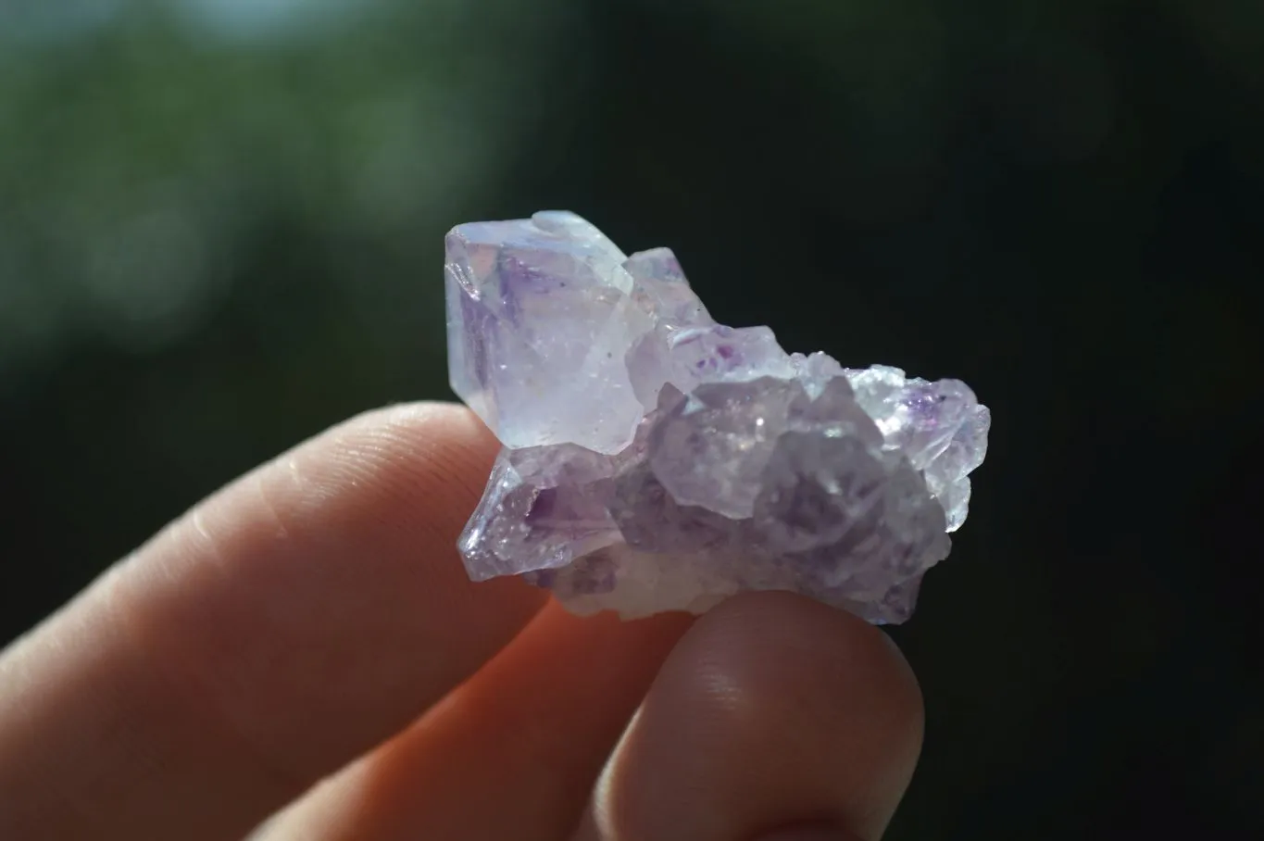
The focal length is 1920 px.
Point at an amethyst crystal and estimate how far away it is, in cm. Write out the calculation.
Location: (688, 436)
Endpoints: (449, 342), (949, 543)
Apparent size = √((949 - 449)² + (543 - 342)²) = 539 px
Physical size ≈ 3.4 cm
Distance from the camera = focal length × physical size / apparent size = 1920 × 3.4 / 539 = 12.1 cm
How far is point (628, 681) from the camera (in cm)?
13.4
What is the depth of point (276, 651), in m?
0.13
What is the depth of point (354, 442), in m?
0.14
